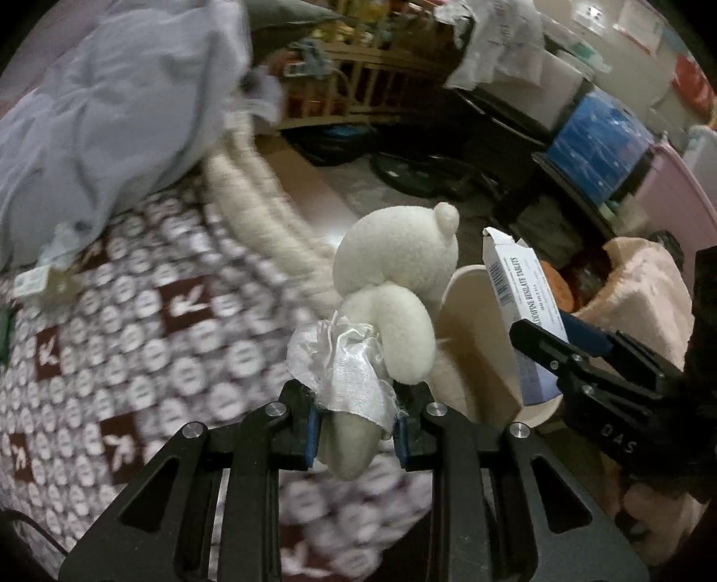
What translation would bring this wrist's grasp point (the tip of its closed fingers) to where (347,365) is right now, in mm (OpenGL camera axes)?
(-2, 12, 46)

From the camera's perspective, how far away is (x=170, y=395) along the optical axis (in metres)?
0.159

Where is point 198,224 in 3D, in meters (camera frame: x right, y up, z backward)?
(-0.156, 0.069, -0.240)

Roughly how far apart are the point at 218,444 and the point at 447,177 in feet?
4.437

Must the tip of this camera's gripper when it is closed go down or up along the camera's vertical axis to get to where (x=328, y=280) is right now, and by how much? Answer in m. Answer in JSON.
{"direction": "up", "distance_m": 0.043}

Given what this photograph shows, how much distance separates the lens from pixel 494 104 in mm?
771

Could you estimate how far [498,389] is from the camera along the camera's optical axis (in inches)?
8.36

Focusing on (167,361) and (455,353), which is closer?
(167,361)

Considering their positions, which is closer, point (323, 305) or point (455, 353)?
point (323, 305)

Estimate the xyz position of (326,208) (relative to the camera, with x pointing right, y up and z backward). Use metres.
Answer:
(-0.030, 0.092, -0.291)

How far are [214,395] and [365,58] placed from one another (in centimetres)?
108.5

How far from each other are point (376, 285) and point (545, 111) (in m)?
1.207

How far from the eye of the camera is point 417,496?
0.453ft

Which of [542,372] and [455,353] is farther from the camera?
[455,353]

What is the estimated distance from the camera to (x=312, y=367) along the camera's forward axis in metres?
0.086

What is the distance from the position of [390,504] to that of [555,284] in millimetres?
879

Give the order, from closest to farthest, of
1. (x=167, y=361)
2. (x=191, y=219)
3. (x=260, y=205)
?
(x=167, y=361) → (x=260, y=205) → (x=191, y=219)

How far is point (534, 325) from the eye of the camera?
130 mm

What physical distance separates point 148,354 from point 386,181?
1106 millimetres

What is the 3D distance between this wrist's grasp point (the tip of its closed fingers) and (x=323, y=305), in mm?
70

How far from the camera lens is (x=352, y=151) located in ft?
3.487

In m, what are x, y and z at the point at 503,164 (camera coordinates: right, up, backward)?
(0.729, 0.627, -1.105)

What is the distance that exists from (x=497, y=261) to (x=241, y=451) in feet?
0.567

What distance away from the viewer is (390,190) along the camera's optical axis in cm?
108.7

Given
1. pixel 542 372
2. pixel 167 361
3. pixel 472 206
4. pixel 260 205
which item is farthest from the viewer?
pixel 472 206

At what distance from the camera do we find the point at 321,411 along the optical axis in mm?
82

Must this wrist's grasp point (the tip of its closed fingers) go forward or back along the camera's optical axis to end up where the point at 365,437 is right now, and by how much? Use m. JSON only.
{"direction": "back", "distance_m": 0.051}
